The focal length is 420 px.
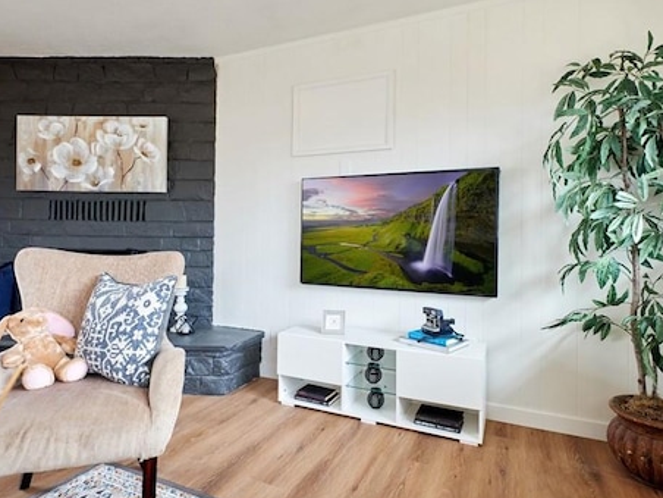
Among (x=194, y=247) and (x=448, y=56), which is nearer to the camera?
(x=448, y=56)

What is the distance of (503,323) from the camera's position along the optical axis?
2.27 meters

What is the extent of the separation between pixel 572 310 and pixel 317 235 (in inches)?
56.9

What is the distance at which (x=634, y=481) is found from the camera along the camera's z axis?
5.78 ft

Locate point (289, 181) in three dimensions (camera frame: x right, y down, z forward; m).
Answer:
(-0.28, -0.45, 2.81)

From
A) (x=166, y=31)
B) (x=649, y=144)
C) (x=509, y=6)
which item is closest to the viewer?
(x=649, y=144)

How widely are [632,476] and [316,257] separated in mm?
1826

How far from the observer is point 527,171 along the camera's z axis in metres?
2.20

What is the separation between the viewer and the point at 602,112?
5.94ft

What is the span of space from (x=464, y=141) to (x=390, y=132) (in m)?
0.43

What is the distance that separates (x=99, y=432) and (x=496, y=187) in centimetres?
199

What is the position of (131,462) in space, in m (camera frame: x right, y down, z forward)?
(-0.87, 0.92, 1.86)

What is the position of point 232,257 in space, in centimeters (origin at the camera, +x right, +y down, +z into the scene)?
(-70, 6, 299)

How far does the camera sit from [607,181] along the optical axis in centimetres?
205

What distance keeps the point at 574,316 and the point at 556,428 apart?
684 millimetres

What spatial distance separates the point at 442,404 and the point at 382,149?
1.45 m

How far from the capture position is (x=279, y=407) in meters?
2.46

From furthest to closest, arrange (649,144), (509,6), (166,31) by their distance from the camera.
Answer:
(166,31), (509,6), (649,144)

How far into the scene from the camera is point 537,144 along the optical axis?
2.18m

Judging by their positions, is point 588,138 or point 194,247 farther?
point 194,247

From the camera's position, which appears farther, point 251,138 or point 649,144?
point 251,138

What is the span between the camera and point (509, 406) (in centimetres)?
228

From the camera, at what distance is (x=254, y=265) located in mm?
2932
